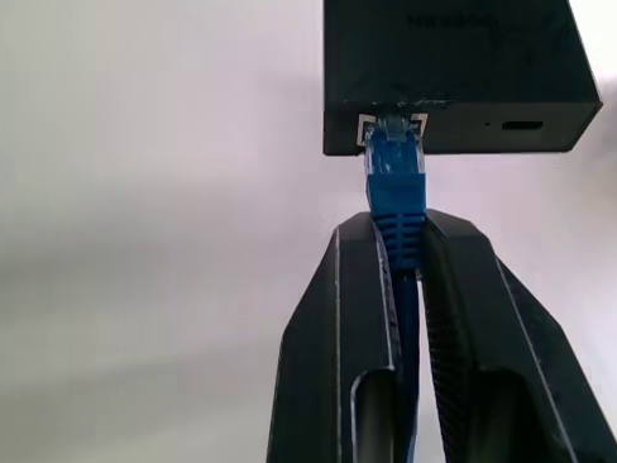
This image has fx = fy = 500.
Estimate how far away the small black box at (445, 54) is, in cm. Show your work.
Actual size ~ 5.5 cm
Edge pixels: (324, 55), (585, 53)
Apparent size = sqrt((585 - 324)**2 + (55 - 53)**2) = 261 px
Depth = focal length * actual size / apparent size = 500 * 5.5 / 261 = 10.5 cm
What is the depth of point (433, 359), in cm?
7.9
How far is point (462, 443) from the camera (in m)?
0.066
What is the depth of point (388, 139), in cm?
10.1
